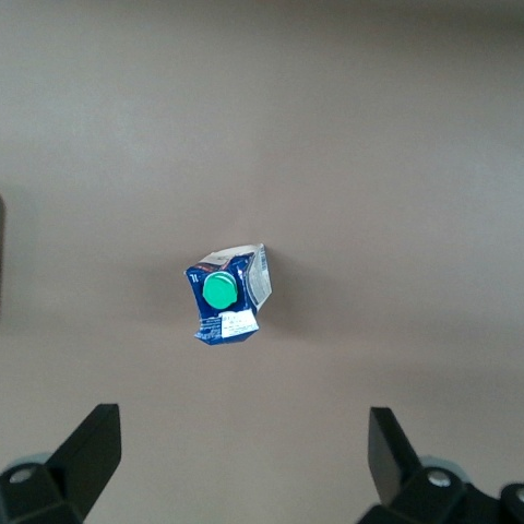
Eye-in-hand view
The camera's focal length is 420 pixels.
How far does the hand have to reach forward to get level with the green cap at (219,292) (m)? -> 0.247 meters more.
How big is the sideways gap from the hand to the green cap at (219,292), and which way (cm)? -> About 4.2 centimeters to the left.
